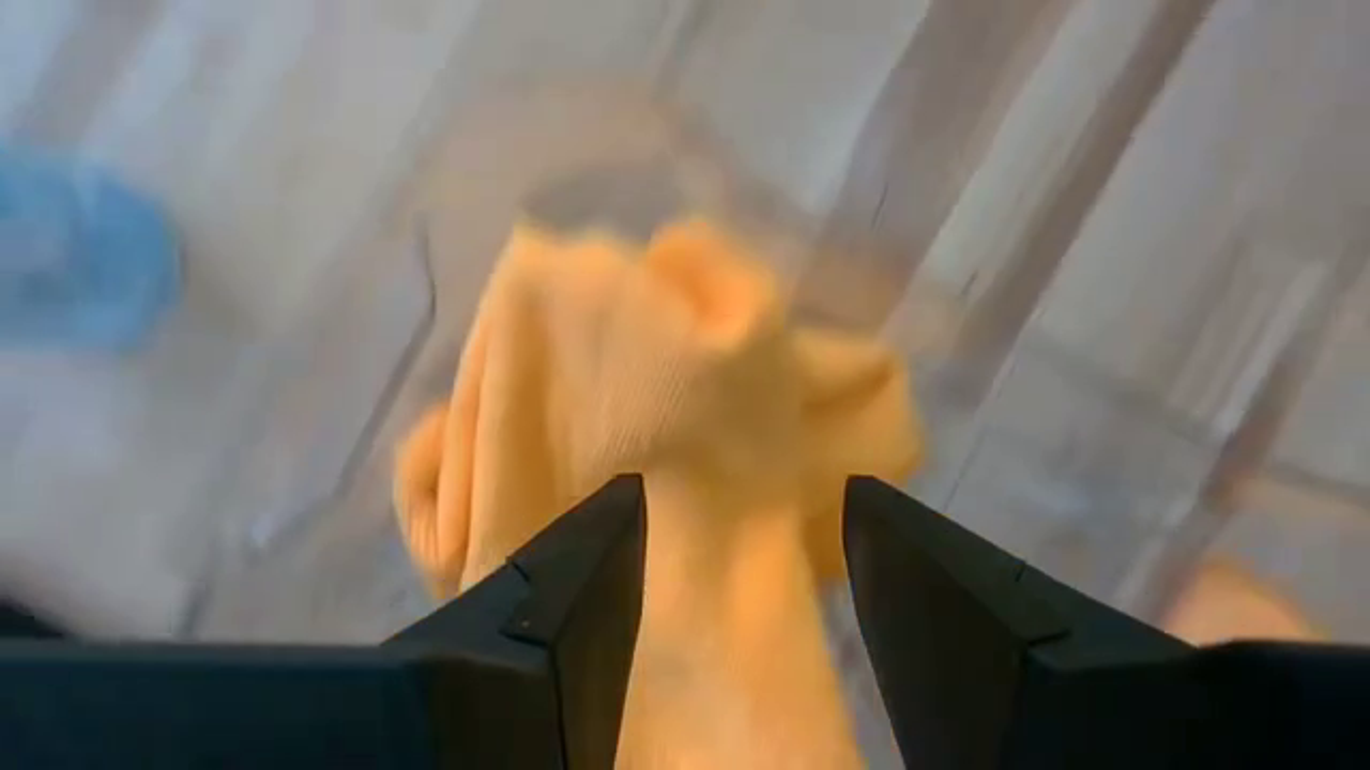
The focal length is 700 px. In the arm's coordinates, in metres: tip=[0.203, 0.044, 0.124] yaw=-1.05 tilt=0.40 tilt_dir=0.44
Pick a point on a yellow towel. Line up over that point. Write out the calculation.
Yellow towel: at (645, 373)
Going straight down, the gripper lands at: (722, 478)
Error right in the image: about -0.020 m
Error up in the image: about 0.026 m
Image right, in the arm's axes = (cos(yaw), sin(yaw)) = (cos(-1.05), sin(-1.05)) = (0.498, -0.867)
Image up, in the arm's axes = (-sin(yaw), cos(yaw)) = (0.867, 0.498)
Move = error right * image right + error up * image up = -0.020 * (0.498, -0.867) + 0.026 * (0.867, 0.498) = (0.013, 0.030) m
Goal = tip + move = (0.203, 0.044) + (0.013, 0.030) = (0.216, 0.074) m
Distance to move = sqrt(0.013^2 + 0.030^2) = 0.033 m
Already lined up (within 0.02 m)? 0.033 >= 0.02, so no
